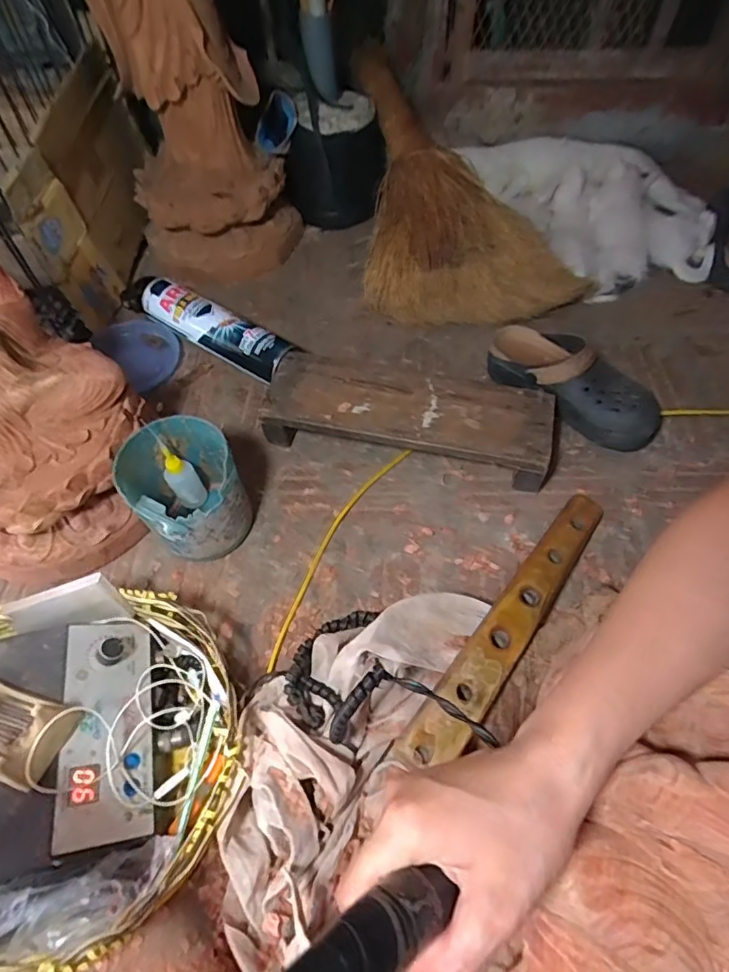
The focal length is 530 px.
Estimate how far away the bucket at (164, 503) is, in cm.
55.7
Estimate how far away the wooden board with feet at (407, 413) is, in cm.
64.3
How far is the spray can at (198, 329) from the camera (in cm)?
72.3
